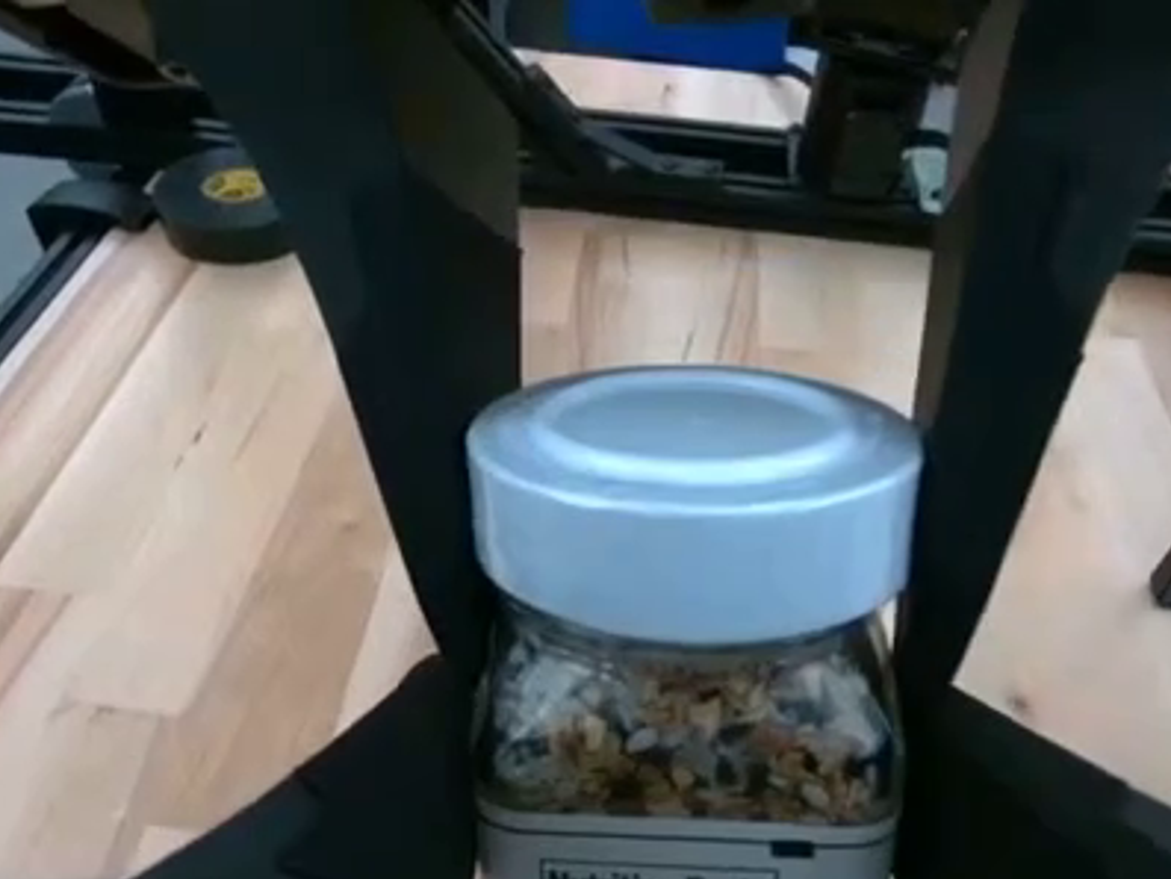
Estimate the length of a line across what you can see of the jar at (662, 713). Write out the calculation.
Real size ≈ 4.0 cm
Edges: (479, 713), (895, 713)
Apparent size = 895 - 479 = 416 px
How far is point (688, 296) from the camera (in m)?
0.453
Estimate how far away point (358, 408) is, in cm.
9.6
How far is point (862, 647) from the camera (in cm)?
9.1
